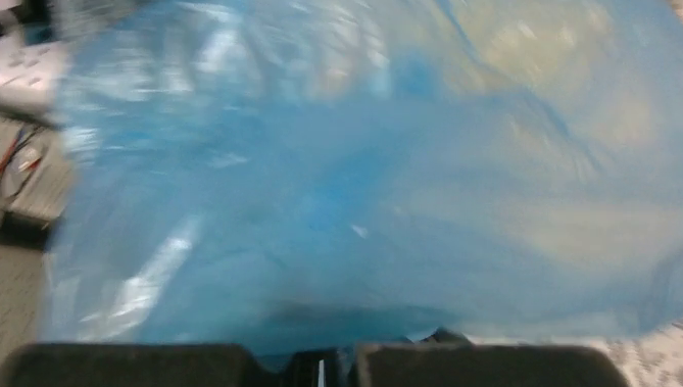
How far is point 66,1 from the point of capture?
193mm

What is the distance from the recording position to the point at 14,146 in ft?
2.95

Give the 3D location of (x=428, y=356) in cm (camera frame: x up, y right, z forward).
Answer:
(-1.2, 0.6, 3.3)

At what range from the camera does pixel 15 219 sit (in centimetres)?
69.2

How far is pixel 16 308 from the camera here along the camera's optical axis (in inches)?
75.71

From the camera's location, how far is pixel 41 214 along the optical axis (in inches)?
32.28

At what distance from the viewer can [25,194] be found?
82.9 centimetres

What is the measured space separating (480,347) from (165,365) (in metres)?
0.02

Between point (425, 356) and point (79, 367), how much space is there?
1.02 inches

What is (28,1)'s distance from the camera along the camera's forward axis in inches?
7.68

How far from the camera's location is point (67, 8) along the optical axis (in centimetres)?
19.5

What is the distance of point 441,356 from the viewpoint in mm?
33

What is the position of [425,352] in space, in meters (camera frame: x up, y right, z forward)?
(-0.012, 0.006, 0.033)

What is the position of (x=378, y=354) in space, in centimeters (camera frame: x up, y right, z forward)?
(-1.2, 0.3, 3.3)
